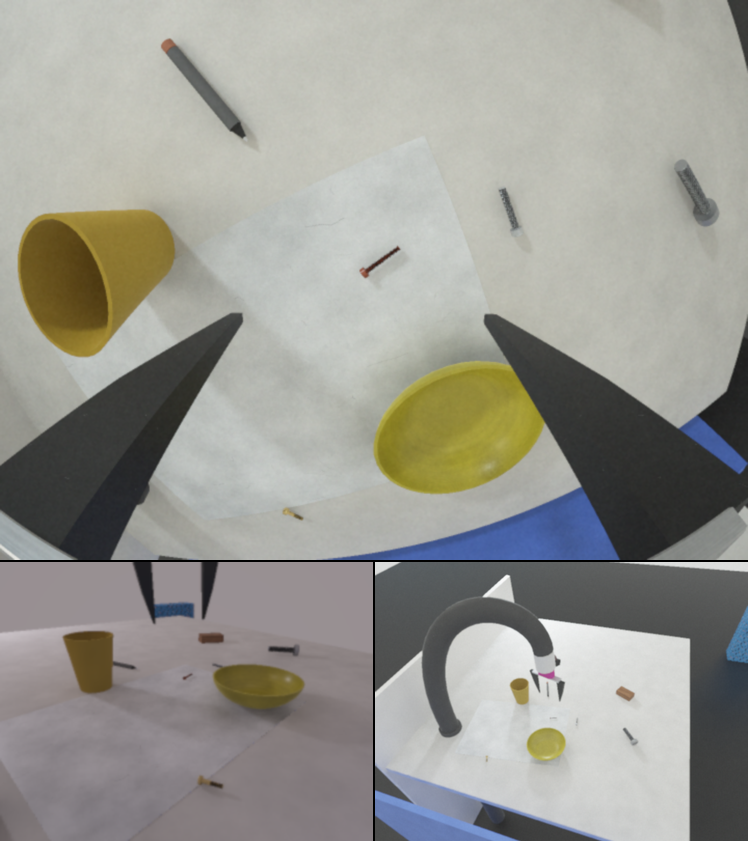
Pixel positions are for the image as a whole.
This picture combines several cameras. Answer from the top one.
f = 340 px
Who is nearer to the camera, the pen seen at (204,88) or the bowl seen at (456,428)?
pen
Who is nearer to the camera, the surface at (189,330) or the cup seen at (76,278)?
cup seen at (76,278)
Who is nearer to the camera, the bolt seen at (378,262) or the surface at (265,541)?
bolt seen at (378,262)
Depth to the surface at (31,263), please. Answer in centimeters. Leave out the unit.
13.3
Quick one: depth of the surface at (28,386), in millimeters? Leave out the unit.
258
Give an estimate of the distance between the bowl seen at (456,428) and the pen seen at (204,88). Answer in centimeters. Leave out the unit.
34.3
